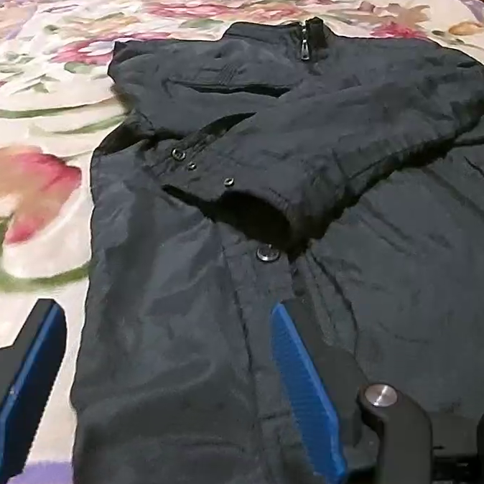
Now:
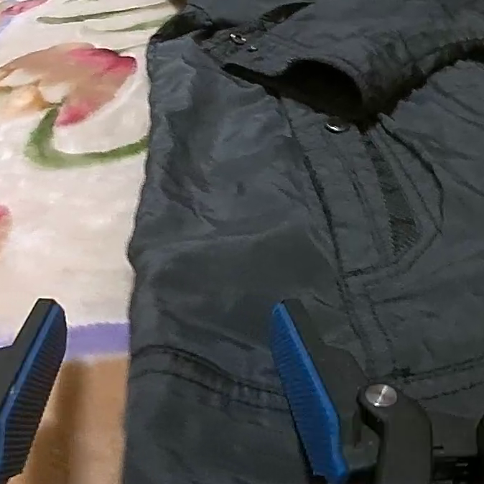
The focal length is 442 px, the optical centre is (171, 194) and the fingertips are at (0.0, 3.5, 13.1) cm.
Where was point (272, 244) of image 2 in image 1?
[198, 393]
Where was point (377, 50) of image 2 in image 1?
[310, 176]
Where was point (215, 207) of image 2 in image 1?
[148, 353]
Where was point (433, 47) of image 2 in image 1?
[368, 163]
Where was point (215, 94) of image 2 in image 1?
[152, 223]
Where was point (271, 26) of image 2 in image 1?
[211, 140]
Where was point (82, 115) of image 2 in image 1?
[29, 232]
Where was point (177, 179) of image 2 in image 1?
[114, 322]
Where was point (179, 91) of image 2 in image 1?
[118, 221]
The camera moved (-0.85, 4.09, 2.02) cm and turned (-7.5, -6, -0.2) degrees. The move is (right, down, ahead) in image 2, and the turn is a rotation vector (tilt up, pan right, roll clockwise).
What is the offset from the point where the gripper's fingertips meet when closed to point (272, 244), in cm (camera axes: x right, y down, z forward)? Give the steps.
Match in image 1: (198, 393)
Lens distortion: too large to triangulate
Depth ≈ 14.4 cm
Right of the camera = (x − centre x) × depth ÷ focal length = (272 − 171) × 14.4 ÷ 442 = 3.3 cm
Down from the camera = (y − centre y) × depth ÷ focal length = (244 − 194) × 14.4 ÷ 442 = 1.6 cm
From the fingertips = (right, down, depth) − fingertips = (3.3, 1.6, 14.4) − (0.0, 3.5, 13.1) = (3.3, -1.9, 1.3) cm
Between the fingers? no
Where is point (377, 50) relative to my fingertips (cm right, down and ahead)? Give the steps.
Match in image 1: (310, 176)
Lens distortion: too large to triangulate
Depth ≈ 23.6 cm
Right of the camera ≈ 12.4 cm
Down from the camera ≈ -8.7 cm
From the fingertips = (right, down, depth) − fingertips = (12.4, -8.7, 23.6) − (0.0, 3.5, 13.1) = (12.4, -12.2, 10.5) cm
Between the fingers? no
